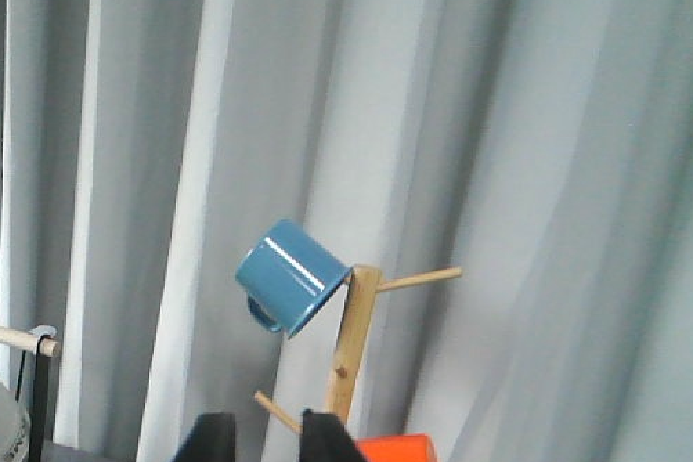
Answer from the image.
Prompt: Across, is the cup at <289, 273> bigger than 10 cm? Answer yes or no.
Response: No

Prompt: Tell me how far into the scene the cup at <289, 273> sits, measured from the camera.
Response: 51.0 cm

